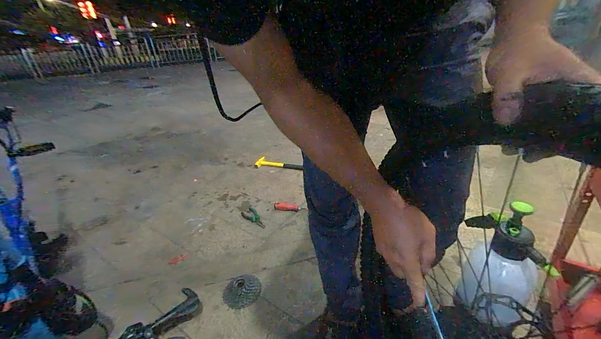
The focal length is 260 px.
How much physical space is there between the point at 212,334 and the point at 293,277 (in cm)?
27.7

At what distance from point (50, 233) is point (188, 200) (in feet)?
1.679

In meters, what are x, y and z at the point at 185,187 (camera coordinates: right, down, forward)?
(-0.668, 0.105, 1.496)

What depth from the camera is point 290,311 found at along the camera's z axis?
0.743 m

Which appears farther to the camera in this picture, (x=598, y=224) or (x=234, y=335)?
(x=598, y=224)

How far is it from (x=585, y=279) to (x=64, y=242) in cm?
168.1

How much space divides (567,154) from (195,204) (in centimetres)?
127.8

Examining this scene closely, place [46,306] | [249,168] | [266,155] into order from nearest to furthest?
[46,306], [249,168], [266,155]

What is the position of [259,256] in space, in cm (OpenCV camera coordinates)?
(-15.0, 31.5, 93.7)

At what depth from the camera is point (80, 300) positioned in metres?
0.669

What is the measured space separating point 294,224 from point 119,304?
2.076ft

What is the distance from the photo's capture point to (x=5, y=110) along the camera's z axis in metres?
1.439

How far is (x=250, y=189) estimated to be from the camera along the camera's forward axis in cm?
133.1

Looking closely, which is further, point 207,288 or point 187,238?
point 187,238

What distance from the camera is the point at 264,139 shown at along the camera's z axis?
187.0 cm

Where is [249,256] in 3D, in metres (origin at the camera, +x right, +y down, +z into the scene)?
(-0.184, 0.315, 0.934)

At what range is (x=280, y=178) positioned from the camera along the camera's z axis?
4.571 ft

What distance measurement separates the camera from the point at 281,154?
178.5 cm

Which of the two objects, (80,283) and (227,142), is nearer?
(80,283)

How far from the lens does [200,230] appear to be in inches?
43.45

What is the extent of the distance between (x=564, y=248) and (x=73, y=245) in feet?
5.403

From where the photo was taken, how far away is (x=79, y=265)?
3.029ft

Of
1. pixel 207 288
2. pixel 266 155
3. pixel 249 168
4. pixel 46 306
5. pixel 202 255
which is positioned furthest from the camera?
pixel 266 155
